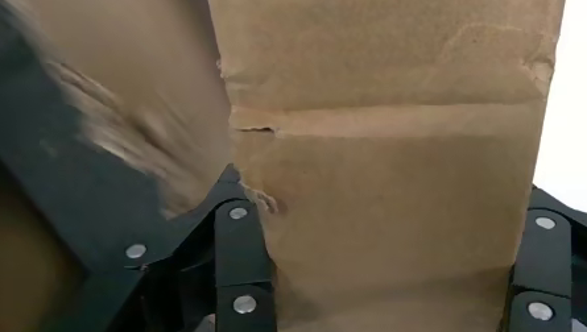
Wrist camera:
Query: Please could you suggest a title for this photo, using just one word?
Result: Cardboard
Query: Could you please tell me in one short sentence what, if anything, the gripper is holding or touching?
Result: The gripper seems to be holding a piece of brown cardboard, possibly a box.
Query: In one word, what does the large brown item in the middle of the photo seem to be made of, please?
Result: Cardboard
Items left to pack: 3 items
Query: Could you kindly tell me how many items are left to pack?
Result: 3 items
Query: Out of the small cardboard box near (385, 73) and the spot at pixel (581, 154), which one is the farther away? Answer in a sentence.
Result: I think the spot at pixel (581, 154).
